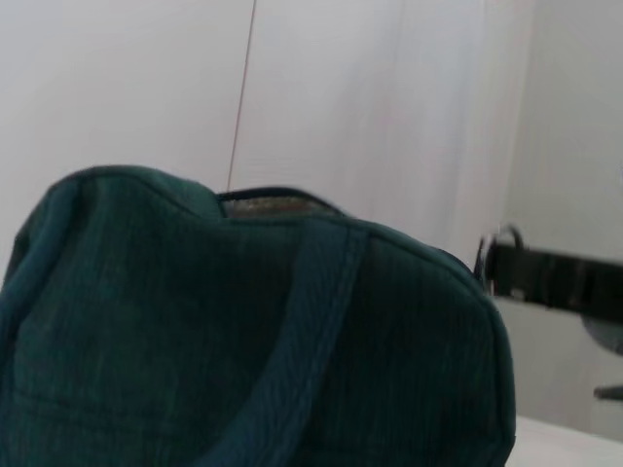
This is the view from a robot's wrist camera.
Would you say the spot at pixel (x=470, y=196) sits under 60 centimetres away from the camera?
No
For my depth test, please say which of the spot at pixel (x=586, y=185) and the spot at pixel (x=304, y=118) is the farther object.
The spot at pixel (x=586, y=185)
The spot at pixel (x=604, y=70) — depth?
Roughly 148 centimetres
